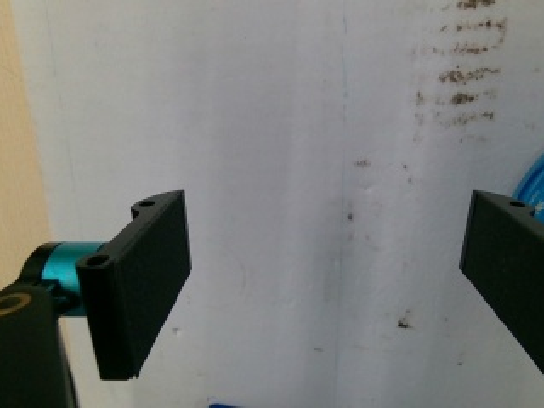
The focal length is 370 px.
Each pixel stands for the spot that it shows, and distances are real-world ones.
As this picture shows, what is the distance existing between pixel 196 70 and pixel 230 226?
95 millimetres

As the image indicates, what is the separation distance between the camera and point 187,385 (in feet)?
0.902

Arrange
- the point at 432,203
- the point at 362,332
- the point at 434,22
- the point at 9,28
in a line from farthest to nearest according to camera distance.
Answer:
the point at 9,28 → the point at 362,332 → the point at 432,203 → the point at 434,22

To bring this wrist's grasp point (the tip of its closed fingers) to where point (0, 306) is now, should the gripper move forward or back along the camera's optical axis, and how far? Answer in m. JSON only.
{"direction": "back", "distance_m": 0.046}

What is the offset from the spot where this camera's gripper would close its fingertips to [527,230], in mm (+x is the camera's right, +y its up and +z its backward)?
(39, 1, 35)

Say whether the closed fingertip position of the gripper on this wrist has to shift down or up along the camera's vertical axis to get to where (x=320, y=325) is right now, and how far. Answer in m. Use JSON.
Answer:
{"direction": "down", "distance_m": 0.072}

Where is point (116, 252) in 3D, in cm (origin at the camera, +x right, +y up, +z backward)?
(-3.0, -0.9, -7.3)

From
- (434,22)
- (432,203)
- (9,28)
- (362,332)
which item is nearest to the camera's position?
(434,22)

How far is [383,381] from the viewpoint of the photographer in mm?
235

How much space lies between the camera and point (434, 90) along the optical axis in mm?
185

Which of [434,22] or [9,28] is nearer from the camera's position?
[434,22]

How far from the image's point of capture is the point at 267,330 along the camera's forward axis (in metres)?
0.246

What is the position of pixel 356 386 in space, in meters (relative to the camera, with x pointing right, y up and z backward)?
(0.056, -0.121, -0.241)

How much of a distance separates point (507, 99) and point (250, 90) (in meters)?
0.134

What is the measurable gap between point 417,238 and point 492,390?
0.109 meters

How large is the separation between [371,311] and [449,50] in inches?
6.05

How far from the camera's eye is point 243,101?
21.0cm

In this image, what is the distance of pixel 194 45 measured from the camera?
0.685 feet

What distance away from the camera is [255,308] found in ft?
0.800

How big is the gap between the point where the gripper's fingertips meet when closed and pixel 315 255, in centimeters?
11.6

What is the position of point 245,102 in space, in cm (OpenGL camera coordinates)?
(-1.5, 5.8, -21.0)

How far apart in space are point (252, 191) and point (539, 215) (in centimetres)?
14.7

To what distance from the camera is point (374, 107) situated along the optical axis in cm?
19.4

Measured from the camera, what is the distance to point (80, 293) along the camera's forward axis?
0.254 ft

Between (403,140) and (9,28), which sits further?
(9,28)

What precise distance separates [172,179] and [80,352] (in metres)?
0.168

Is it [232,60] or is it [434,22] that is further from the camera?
[232,60]
